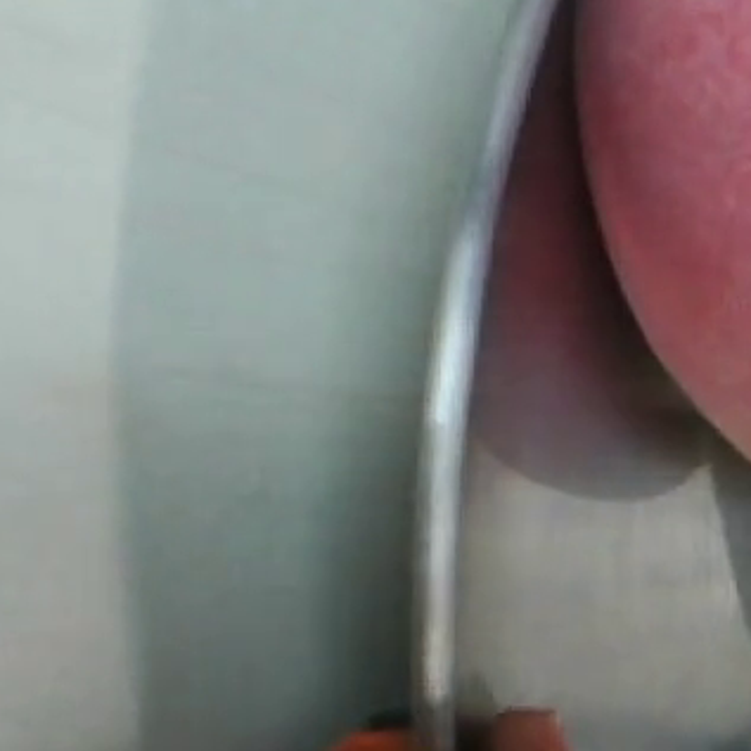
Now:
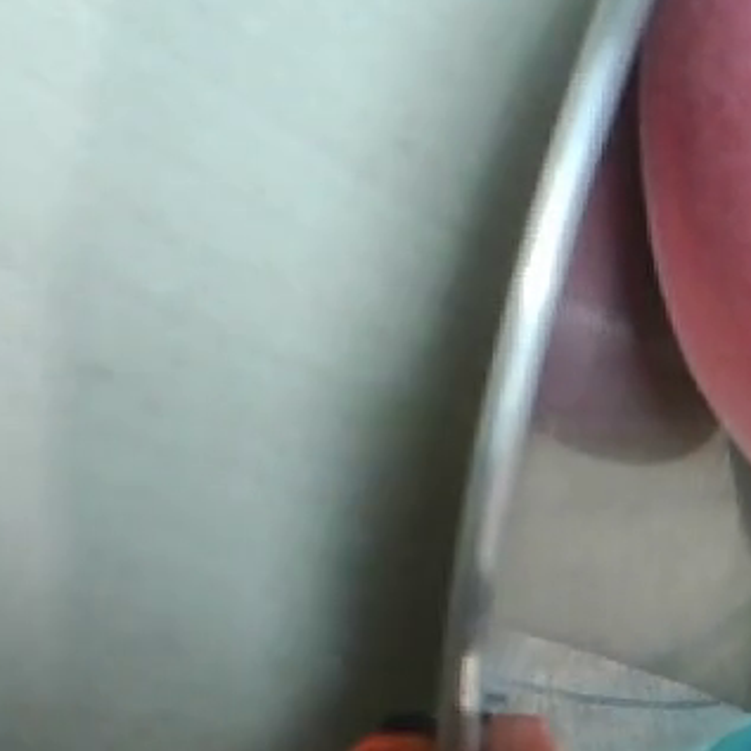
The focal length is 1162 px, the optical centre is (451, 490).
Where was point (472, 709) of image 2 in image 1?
moved
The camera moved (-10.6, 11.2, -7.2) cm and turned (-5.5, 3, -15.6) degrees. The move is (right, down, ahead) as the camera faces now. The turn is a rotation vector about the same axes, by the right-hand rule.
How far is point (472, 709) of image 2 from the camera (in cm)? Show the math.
In image 1: it moved, so can't triangulate
Depth ≈ 10.2 cm
